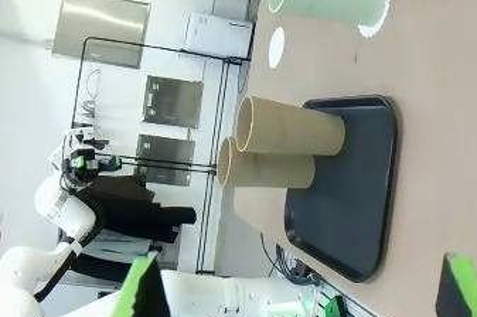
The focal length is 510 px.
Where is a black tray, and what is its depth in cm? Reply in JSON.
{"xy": [336, 220], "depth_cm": 78.5}
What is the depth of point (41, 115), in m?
4.235
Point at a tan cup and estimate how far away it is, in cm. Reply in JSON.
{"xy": [269, 125], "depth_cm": 74.1}
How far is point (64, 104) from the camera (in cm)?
429.7
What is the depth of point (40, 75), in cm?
422.6
